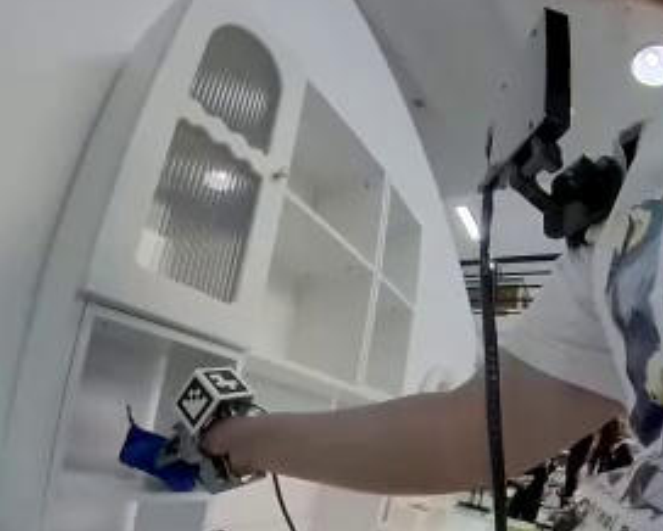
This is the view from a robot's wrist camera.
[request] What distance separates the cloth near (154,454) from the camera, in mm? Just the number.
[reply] 458
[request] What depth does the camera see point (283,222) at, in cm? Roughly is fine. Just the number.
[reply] 81
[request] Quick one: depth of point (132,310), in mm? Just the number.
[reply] 424
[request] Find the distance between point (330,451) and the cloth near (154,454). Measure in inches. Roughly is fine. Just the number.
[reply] 12
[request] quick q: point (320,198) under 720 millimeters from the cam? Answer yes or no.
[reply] no
